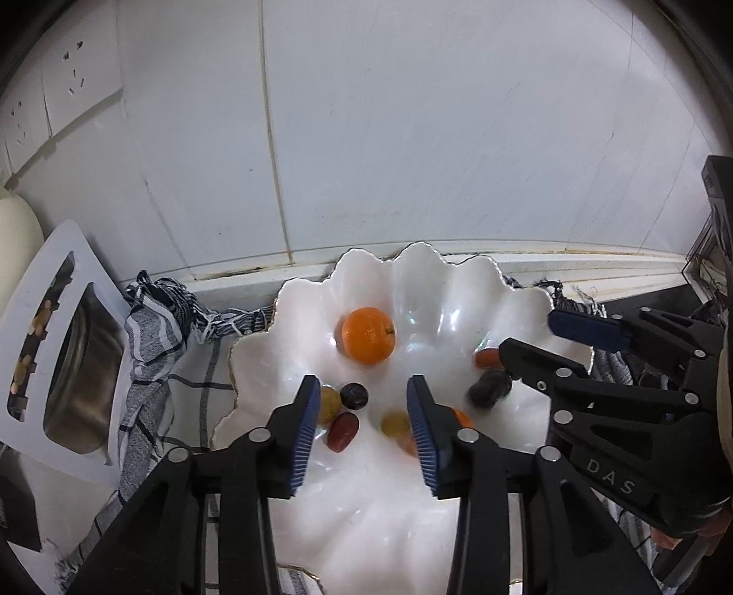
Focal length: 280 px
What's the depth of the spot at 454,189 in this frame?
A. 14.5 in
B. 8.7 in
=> B
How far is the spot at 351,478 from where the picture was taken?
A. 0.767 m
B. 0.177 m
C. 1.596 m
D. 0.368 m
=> B
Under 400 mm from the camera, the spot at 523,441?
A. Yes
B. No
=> A
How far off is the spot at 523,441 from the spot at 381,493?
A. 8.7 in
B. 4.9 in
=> B
